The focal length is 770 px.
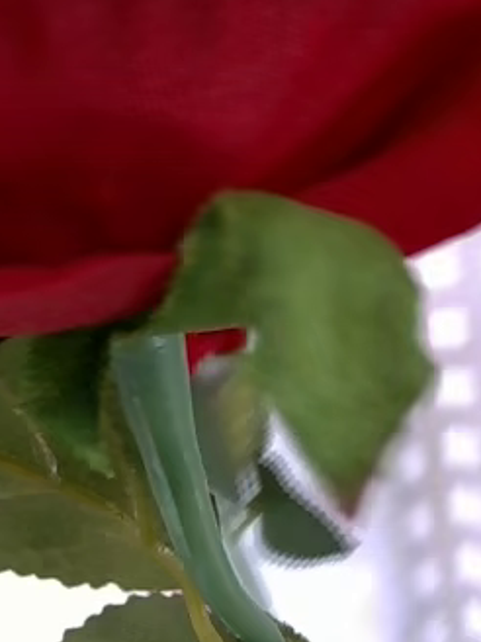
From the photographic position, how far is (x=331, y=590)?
31.3cm

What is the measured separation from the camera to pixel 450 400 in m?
0.323

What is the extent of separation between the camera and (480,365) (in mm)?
307

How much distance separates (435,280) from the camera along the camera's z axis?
1.069 ft
